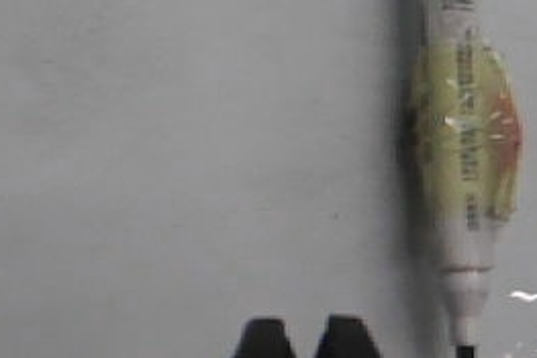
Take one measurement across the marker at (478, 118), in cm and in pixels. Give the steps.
Actual size ≈ 2.7 cm
Edges: (414, 124), (518, 115)
Size in the image = √((518 − 414)² + (124 − 115)²) = 104 px
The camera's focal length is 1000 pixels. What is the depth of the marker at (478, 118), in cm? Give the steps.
Distance from the camera = focal length × actual size / size in the image = 1000 × 2.7 / 104 = 26.0 cm
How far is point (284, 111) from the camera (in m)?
0.270
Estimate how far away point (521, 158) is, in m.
0.271
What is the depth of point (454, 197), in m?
0.243
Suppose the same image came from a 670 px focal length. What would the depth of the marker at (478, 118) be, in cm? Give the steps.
Distance from the camera = focal length × actual size / size in the image = 670 × 2.7 / 104 = 17.4 cm
